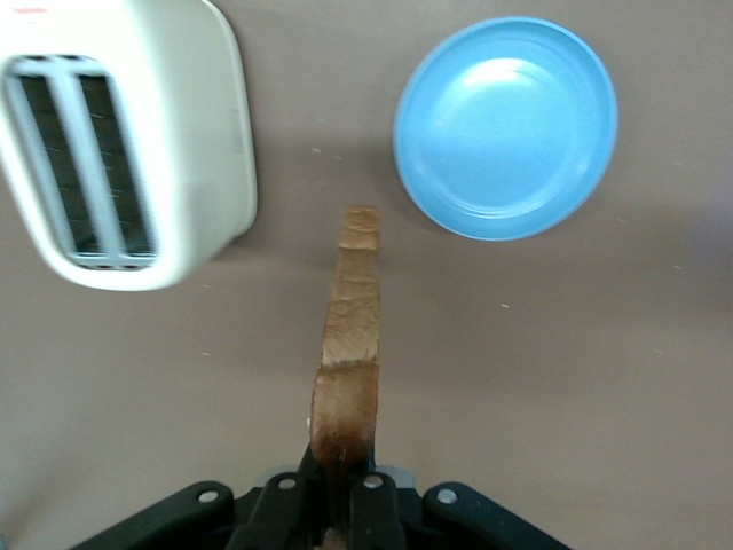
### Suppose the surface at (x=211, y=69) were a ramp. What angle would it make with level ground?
89 degrees

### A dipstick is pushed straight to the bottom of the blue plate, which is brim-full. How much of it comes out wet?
1.6 cm

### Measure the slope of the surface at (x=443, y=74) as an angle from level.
20 degrees

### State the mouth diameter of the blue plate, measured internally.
19.0 cm

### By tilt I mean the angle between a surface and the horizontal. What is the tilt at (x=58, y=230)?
27 degrees

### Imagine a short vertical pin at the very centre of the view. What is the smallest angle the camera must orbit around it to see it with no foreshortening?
64 degrees

